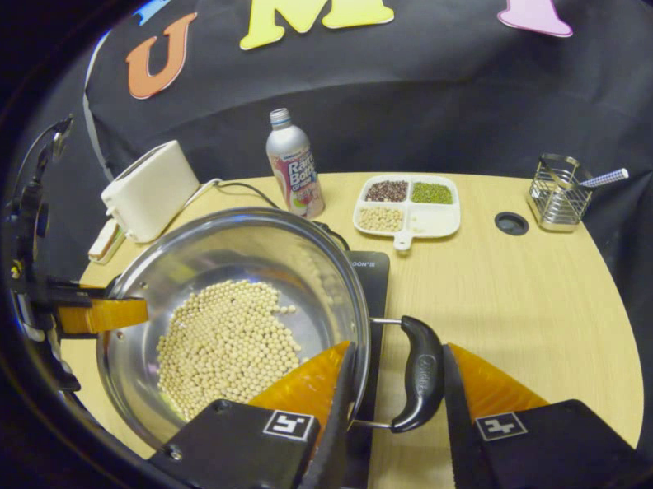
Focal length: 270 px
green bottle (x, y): No green bottle in view.
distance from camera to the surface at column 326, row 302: 20.0 centimetres.
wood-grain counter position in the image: column 525, row 308
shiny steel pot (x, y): column 237, row 275
